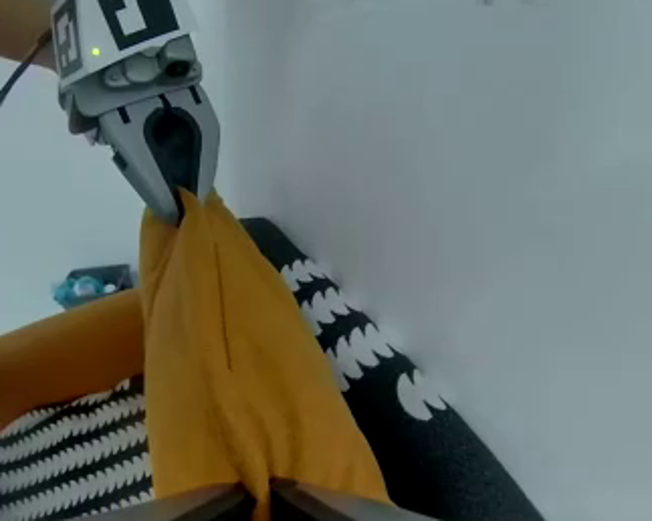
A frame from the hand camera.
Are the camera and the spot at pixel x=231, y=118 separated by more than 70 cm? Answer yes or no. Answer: No
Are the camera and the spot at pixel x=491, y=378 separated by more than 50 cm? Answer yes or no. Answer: No
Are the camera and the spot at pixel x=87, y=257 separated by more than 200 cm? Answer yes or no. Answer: No
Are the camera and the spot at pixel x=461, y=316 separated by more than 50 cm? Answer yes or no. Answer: No
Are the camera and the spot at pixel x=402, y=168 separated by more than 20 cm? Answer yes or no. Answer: Yes
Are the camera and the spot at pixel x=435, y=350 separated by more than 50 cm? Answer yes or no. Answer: No
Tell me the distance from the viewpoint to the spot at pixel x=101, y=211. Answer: 90.9 cm
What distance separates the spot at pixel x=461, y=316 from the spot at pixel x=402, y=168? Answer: 13.2 cm
